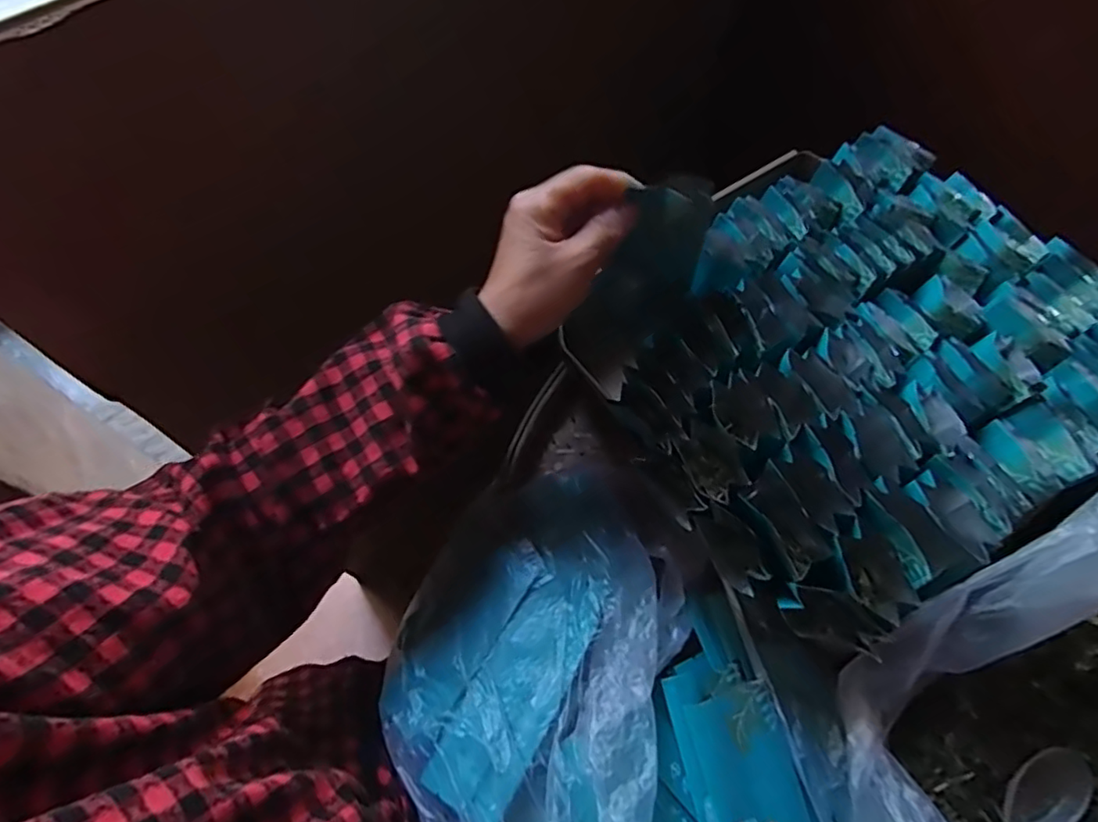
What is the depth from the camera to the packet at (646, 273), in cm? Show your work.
Opposite edges: (708, 182), (603, 396)
Real size across the view ≈ 15.9 cm
Apparent size = √((708 - 603)² + (396 - 182)²) = 238 px
Focal length ≈ 610 px
Depth = focal length × real size / apparent size = 610 × 15.9 / 238 = 40.8 cm
